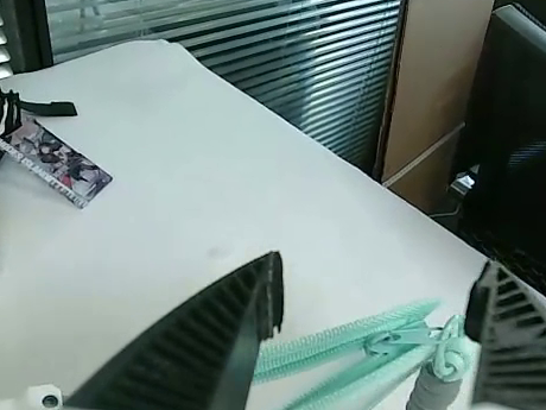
Between the printed card near 54,162 and the surface at 442,323, which is at greater depth?
The printed card near 54,162 is the farther one.
The surface at 157,235 or the surface at 63,94: which one is nearer the camera?
The surface at 157,235 sits closer.
From the camera's viewpoint, is the surface at 398,58 closer in than the surface at 363,92?
yes
Camera-to-surface at 158,73 range? Report lengths in centimetres.
Approximately 71.7 centimetres.
Next, the distance between the surface at 417,38 and the printed card near 54,162. Report lengths in centimetres.
Roughly 84.3 centimetres in a straight line.
Work out how far the surface at 363,92 is from the surface at 158,73. Report lengths in centimetres.
They're about 68.1 centimetres apart.
